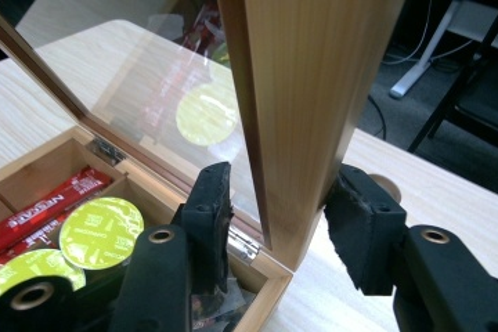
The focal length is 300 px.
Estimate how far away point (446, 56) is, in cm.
170.5
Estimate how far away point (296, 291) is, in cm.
26.4
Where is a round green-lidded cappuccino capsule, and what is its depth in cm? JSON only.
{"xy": [101, 231], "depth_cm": 20.5}
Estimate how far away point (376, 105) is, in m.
1.500
